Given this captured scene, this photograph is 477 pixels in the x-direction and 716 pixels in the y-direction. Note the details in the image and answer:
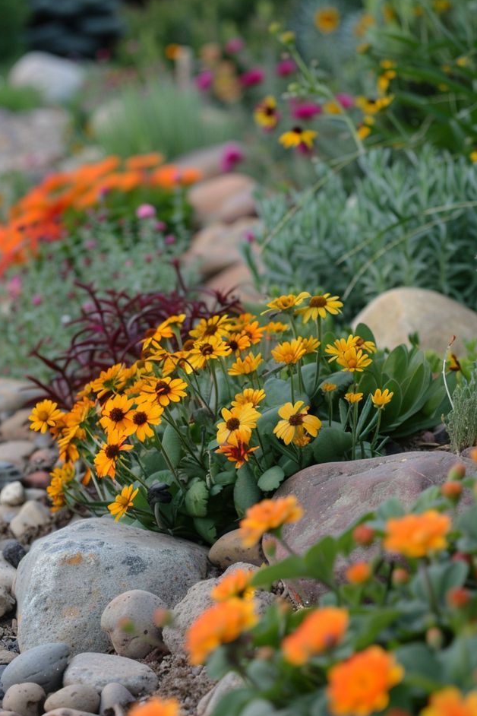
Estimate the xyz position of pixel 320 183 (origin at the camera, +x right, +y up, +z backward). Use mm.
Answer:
(297, 635, -3289)

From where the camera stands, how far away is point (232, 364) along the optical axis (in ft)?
7.97

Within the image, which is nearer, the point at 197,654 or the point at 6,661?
the point at 197,654

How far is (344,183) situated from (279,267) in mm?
1738

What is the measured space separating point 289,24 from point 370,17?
12.9 ft

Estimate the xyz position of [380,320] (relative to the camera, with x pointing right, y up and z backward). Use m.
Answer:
(0.48, 0.13, -3.02)

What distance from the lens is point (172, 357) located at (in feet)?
7.08

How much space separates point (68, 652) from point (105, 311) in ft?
3.87

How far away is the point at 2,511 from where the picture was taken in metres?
2.88

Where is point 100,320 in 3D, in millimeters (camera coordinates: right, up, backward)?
(-443, 121, -2916)

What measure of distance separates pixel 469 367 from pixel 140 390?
92 centimetres

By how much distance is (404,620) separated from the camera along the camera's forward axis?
134cm

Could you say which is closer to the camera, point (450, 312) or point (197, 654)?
point (197, 654)

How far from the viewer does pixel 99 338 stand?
302cm

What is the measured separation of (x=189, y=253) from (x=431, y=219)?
5.65ft

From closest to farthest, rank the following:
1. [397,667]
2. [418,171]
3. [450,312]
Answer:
[397,667] → [450,312] → [418,171]

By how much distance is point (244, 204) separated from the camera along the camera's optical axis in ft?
16.6

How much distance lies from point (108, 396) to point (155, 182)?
2.92m

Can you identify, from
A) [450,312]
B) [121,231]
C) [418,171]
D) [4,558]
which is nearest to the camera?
[4,558]

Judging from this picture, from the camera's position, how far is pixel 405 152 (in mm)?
4312

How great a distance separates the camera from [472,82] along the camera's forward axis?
158 inches

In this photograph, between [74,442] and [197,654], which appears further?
[74,442]

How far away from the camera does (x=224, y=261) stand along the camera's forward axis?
14.3 feet
